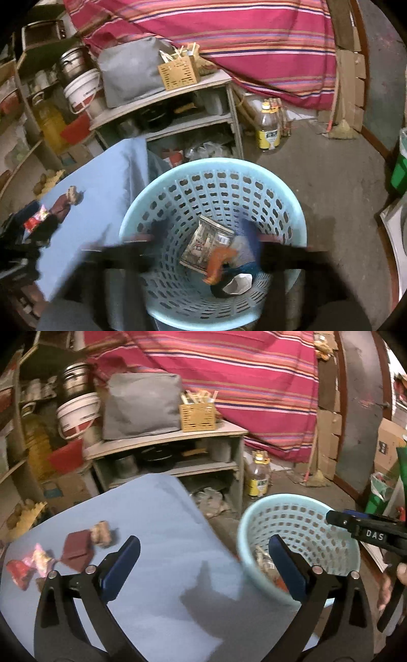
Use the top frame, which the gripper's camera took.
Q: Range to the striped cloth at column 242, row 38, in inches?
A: 26.6 in or so.
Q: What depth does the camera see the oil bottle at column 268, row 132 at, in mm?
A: Around 869 mm.
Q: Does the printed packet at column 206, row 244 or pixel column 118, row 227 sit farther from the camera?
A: The printed packet at column 206, row 244 is further away.
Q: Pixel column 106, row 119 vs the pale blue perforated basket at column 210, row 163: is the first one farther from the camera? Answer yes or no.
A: Yes.
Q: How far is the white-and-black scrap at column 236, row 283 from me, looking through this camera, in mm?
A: Roughly 245 mm.
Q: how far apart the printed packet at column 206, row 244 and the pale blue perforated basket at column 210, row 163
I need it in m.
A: Roughly 0.176 m in a straight line.
